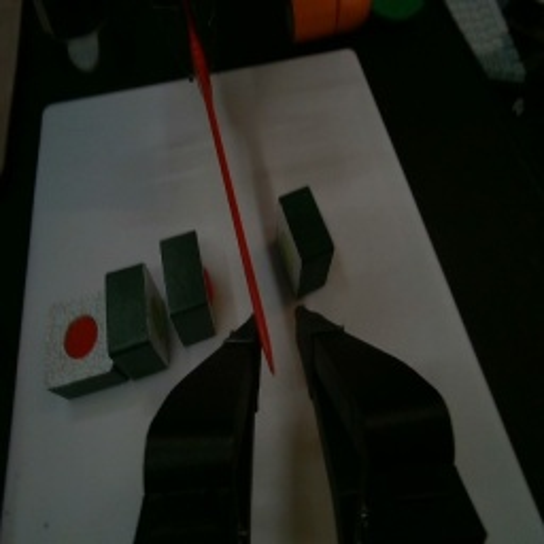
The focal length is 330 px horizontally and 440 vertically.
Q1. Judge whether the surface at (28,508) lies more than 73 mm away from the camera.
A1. Yes

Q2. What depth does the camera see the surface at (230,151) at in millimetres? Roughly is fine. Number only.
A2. 215

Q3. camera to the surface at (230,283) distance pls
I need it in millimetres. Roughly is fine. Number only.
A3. 182

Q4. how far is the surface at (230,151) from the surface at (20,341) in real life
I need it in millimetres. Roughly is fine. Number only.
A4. 144

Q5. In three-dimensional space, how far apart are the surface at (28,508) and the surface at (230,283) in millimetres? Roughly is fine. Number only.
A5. 120

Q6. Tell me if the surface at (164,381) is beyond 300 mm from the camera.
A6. No

